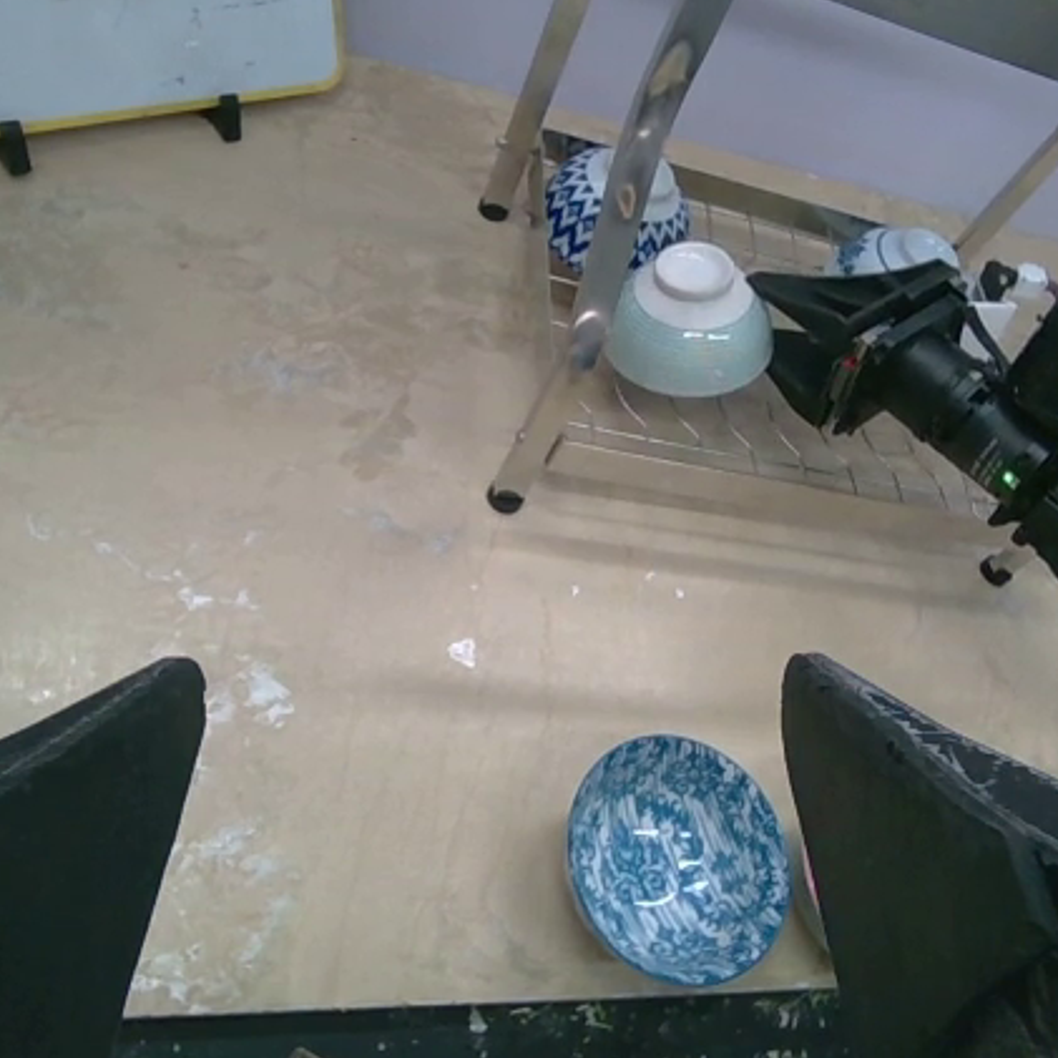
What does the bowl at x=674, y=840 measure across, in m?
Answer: 0.110
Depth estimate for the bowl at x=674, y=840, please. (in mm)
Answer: 521
